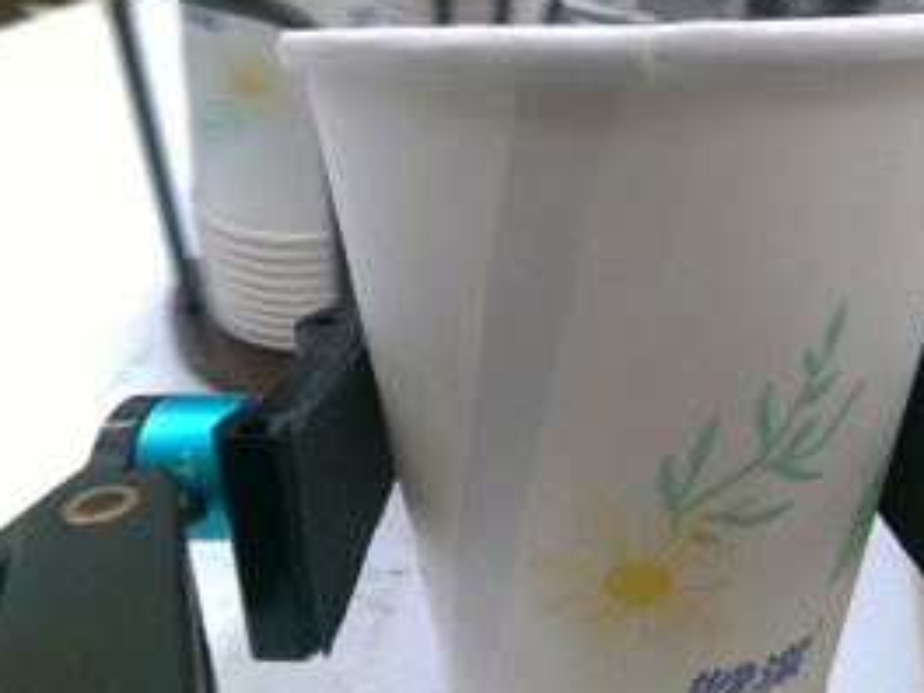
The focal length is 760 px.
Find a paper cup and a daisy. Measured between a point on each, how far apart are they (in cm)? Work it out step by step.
Paper cup: at (673, 190), depth ~ 6.0 cm
Daisy: at (631, 589), depth ~ 7.9 cm
Difference in the image plane ~ 3.8 cm
Depth difference = 7.9 - 6.0 = 1.9 cm
Distance = sqrt(difference in the image plane**2 + depth difference**2) = sqrt(3.8**2 + 1.9**2) = 4.2 cm
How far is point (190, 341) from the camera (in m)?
0.26
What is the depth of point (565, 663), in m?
0.09
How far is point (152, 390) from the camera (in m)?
0.25
